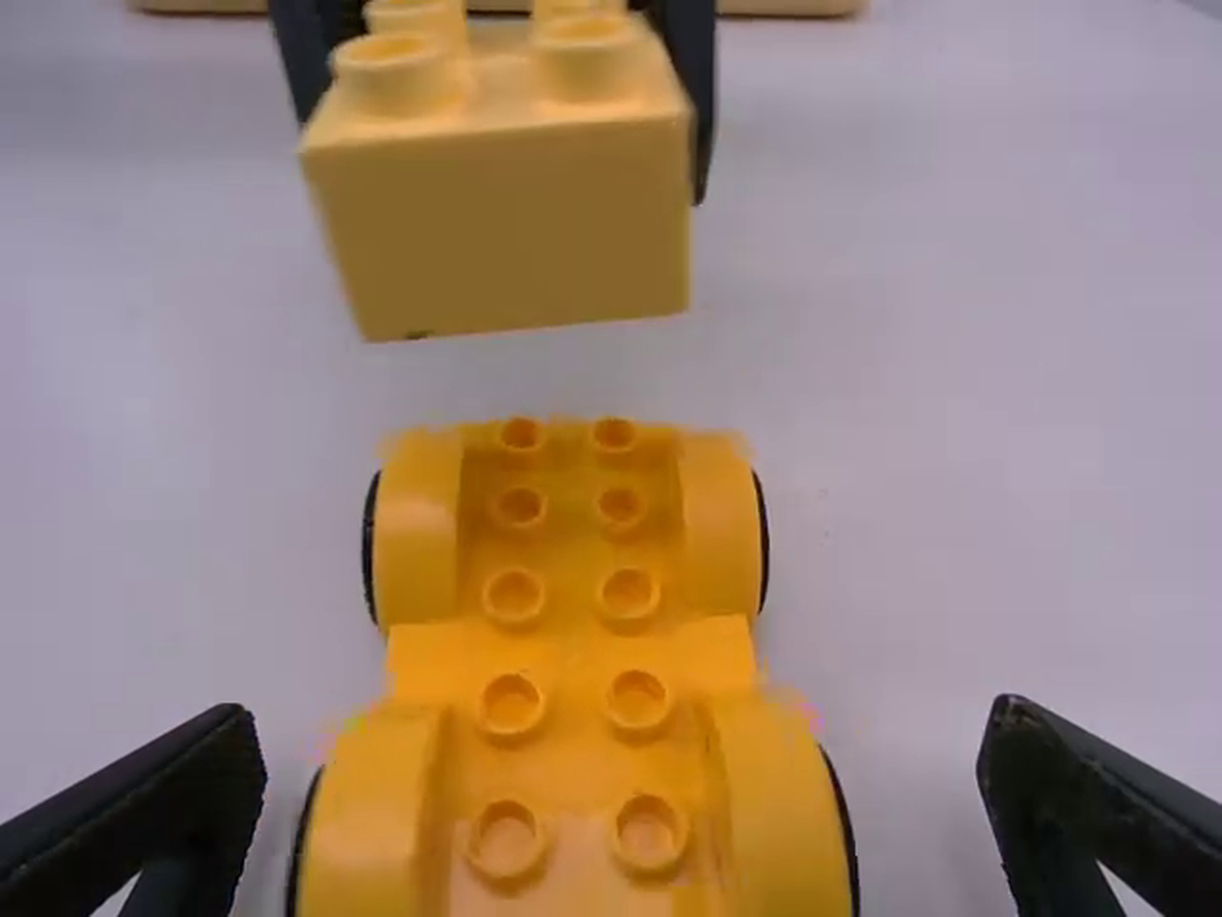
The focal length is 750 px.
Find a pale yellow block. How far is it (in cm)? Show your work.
Location: (506, 222)
Endpoints: (304, 170), (694, 170)
Apparent size = 694 - 304 = 390 px
Real size ≈ 3.4 cm
Depth = focal length × real size / apparent size = 750 × 3.4 / 390 = 6.5 cm
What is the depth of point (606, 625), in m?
0.103
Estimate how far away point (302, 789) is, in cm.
11.1
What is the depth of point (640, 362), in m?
0.186
